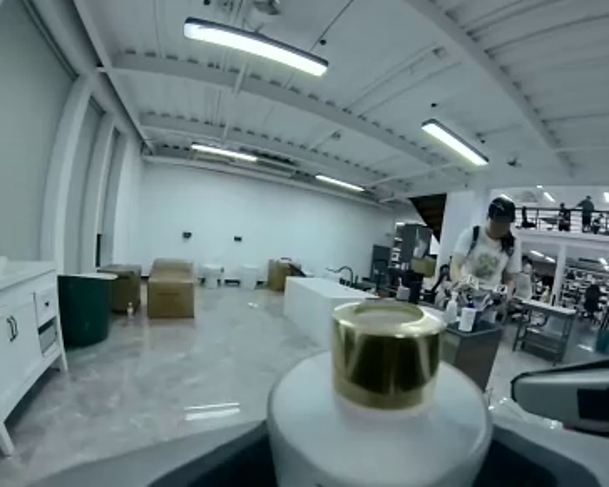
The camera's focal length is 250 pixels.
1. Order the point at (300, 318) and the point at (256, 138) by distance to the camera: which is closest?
The point at (300, 318) is in front.
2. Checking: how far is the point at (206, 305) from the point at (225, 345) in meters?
Roughly 1.6 m in a straight line.
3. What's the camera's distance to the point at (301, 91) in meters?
About 3.0 m.
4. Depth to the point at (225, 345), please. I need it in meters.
About 2.4 m.
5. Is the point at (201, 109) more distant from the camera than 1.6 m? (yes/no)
yes
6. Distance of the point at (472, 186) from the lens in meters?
4.1 m from the camera.
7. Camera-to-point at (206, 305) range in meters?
Depth: 3.8 m.
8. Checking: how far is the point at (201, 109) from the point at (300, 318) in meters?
That's roughly 3.4 m.
